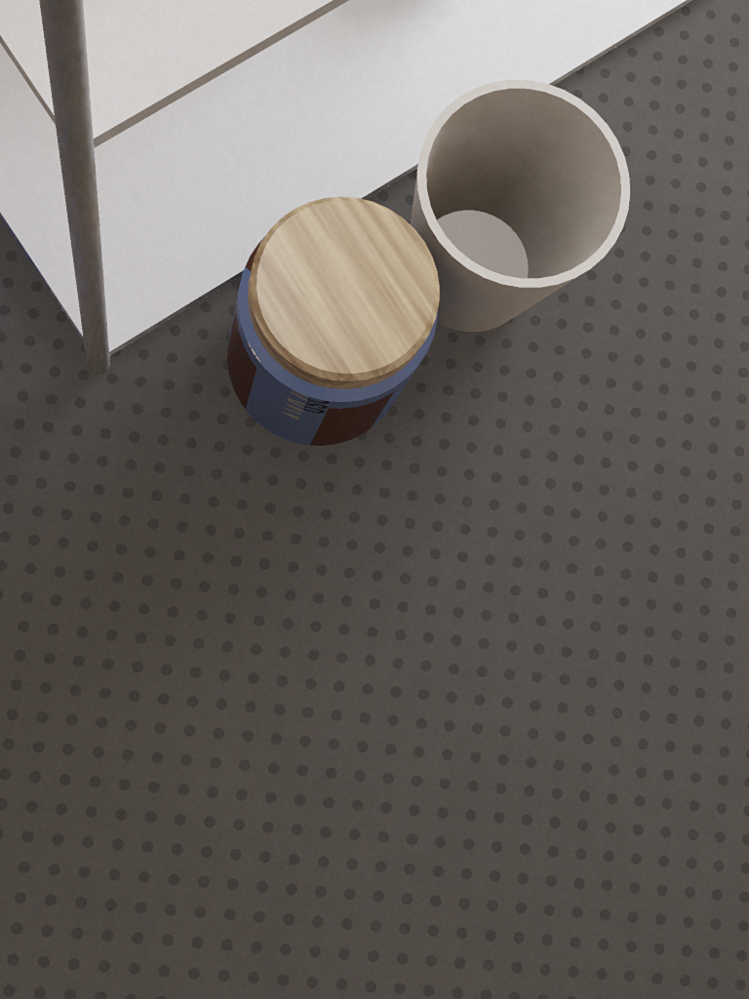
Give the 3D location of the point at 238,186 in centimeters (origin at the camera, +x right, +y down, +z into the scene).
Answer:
(-5.1, -11.7, 63.6)

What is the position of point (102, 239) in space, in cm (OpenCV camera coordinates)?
(-10.0, -9.6, 62.6)

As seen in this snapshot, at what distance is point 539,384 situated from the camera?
0.646 m

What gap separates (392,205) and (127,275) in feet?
0.347

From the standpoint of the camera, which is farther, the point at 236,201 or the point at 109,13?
the point at 236,201

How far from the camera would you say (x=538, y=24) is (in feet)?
2.177

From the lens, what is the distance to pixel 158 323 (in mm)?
625

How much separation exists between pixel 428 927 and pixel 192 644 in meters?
0.132

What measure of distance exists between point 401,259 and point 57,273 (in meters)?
0.148

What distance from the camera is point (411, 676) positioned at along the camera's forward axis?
2.037 ft

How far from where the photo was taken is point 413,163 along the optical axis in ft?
2.123

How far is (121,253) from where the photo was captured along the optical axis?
0.626 metres

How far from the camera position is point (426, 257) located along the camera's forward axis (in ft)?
1.785

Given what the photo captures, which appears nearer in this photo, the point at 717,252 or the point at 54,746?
the point at 54,746

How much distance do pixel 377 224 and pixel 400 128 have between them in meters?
0.118

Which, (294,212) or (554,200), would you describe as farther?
(554,200)

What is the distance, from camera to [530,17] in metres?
0.663
